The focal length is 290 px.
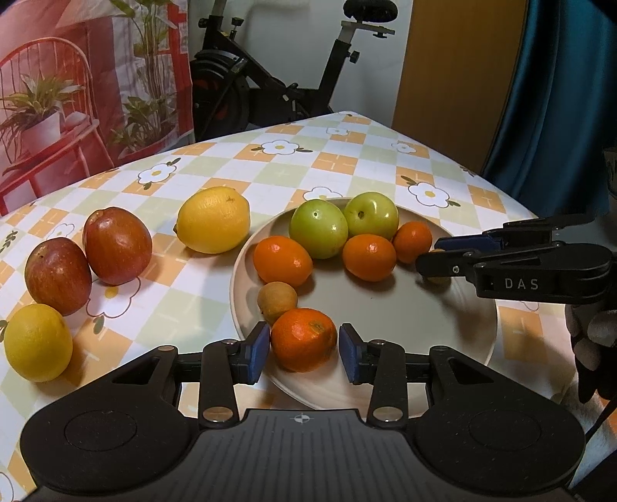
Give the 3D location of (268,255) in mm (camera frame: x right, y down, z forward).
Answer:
(-23, -4, 199)

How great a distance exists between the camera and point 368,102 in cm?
123.0

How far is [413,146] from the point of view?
0.44 metres

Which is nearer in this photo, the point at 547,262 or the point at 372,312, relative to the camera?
the point at 547,262

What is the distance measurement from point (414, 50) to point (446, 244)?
27.22 inches

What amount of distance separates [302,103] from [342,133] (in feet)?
2.43

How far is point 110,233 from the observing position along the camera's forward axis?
18.6cm

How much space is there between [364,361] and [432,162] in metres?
0.40

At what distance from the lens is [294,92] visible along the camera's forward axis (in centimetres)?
88.0

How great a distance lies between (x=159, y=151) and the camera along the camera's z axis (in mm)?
1018

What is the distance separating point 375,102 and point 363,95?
0.07 m

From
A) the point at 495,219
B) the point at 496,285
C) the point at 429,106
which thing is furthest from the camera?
the point at 429,106

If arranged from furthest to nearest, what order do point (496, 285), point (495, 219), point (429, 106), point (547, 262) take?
point (429, 106), point (495, 219), point (496, 285), point (547, 262)

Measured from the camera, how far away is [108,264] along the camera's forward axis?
0.19m

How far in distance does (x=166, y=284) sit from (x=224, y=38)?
1220mm

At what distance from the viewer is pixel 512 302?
214 mm

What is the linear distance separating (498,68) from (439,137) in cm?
29.3

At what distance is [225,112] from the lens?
46.59 inches

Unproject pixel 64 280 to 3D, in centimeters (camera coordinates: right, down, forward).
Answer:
(-17.8, 1.5, 16.0)

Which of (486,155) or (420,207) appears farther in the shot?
(486,155)

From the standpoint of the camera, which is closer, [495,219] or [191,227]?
[191,227]

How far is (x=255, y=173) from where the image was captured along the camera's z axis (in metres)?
0.34

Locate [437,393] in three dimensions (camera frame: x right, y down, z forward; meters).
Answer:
(0.040, 0.039, 0.073)
